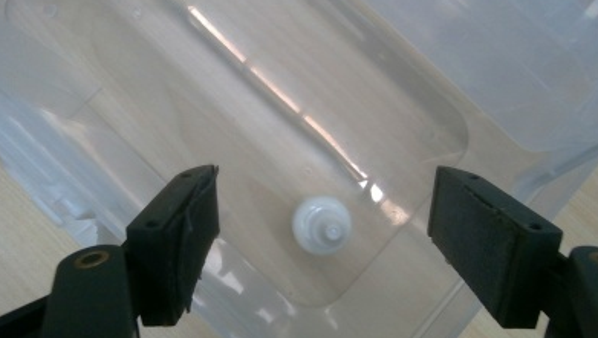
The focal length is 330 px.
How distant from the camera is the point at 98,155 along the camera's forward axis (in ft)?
0.715

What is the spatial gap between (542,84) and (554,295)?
0.772ft

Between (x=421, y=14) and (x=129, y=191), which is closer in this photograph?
(x=129, y=191)

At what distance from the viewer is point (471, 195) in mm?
85

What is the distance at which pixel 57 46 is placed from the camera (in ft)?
0.723

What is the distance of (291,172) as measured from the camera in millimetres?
226

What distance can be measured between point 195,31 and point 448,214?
8.13 inches

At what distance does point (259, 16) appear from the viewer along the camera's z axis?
232mm

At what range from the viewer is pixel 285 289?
0.220m

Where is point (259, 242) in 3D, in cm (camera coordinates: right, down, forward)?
(-2.7, 4.9, 22.2)

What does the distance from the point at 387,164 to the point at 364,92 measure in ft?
0.174

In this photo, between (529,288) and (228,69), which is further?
(228,69)

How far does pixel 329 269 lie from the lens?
22.3cm

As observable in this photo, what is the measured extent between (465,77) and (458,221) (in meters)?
0.187

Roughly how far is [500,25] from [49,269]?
357 mm

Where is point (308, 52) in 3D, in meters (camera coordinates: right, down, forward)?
(0.006, -0.082, 0.233)

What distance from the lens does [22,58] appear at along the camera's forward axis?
21.9 centimetres

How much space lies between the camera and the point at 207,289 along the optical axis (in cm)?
21.7

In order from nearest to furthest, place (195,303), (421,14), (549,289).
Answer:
(549,289) → (195,303) → (421,14)

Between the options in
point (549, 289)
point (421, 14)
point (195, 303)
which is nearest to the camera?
point (549, 289)

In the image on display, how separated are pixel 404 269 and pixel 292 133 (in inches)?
4.72

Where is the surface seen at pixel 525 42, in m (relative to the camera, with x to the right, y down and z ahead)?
(0.168, -0.094, 0.247)

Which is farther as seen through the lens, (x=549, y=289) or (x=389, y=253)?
(x=389, y=253)
